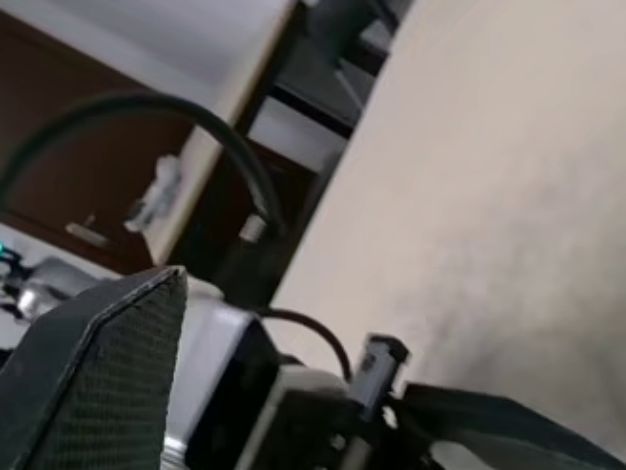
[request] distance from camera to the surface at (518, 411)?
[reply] About 8.0 in.
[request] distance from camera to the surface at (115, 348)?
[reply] About 3.1 in.
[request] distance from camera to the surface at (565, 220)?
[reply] About 12.3 in.
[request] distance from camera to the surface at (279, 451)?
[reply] About 8.3 in.
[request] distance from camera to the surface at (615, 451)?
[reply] About 8.7 in.
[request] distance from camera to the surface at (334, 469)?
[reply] About 8.3 in.
